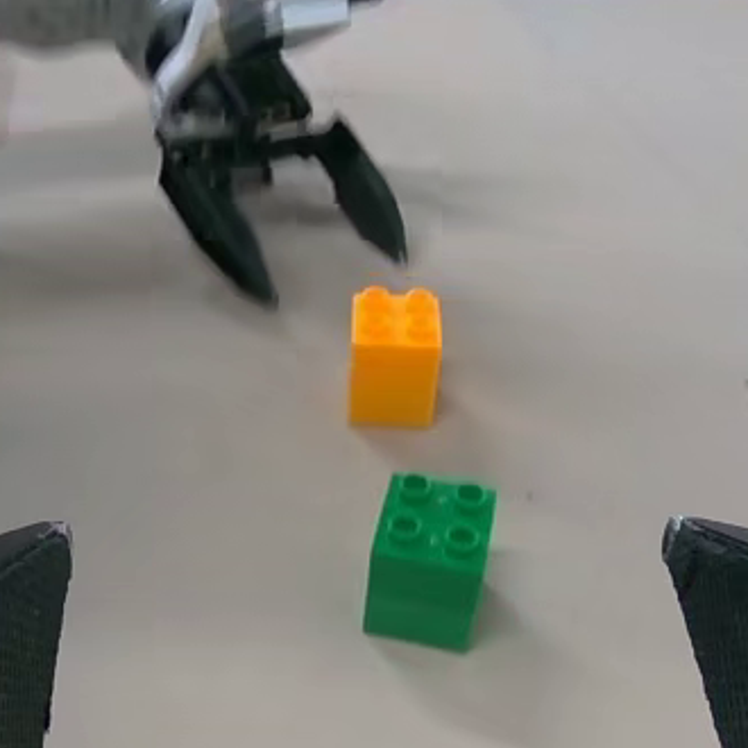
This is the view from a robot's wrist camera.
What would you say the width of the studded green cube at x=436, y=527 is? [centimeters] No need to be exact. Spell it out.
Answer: Three centimetres.
